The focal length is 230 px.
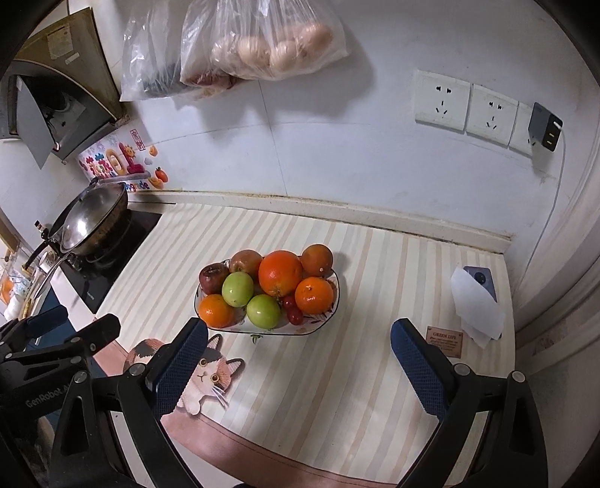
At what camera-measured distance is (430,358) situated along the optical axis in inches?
2.95

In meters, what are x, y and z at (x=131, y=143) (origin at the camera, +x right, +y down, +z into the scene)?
(-0.538, -0.358, 0.537)

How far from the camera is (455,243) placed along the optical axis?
1.419 ft

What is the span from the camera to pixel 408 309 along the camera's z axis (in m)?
0.37

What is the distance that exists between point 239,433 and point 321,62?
55.1 centimetres

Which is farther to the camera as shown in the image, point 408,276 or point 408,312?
point 408,276

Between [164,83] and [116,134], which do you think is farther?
[116,134]

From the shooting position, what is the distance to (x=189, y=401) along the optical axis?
1.027ft

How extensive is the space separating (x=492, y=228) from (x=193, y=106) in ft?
2.30

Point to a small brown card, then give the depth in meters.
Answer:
(444,340), 0.316 meters

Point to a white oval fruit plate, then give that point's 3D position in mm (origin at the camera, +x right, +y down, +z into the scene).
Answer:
[311,320], at (21, 108, 376)

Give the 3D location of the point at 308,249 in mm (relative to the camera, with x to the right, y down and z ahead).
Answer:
(16, -9, 388)

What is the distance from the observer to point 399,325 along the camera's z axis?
0.10 metres

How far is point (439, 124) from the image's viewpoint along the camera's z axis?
272mm

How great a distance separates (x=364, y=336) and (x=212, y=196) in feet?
1.74

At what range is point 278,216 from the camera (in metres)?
0.56

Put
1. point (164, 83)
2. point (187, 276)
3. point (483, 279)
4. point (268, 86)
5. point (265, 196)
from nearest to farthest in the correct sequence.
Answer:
point (164, 83) → point (268, 86) → point (483, 279) → point (187, 276) → point (265, 196)

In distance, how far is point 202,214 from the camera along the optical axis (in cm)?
62.3

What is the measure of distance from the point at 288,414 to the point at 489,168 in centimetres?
52.8
